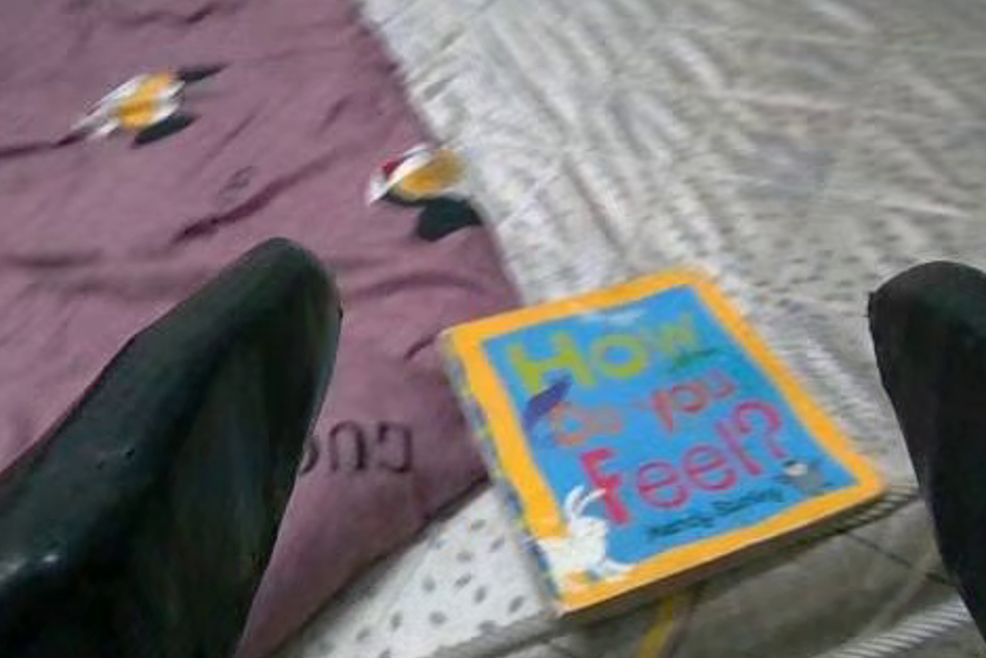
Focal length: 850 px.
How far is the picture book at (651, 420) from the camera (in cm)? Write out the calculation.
Real size ≈ 16.7 cm
Edges: (496, 479), (787, 369)
Apparent size = √((787 − 496)² + (479 − 369)²) = 311 px
Distance = focal length × real size ÷ apparent size = 850 × 16.7 ÷ 311 = 45.6 cm
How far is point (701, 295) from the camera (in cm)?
50.8
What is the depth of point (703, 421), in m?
0.432
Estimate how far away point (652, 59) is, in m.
0.723
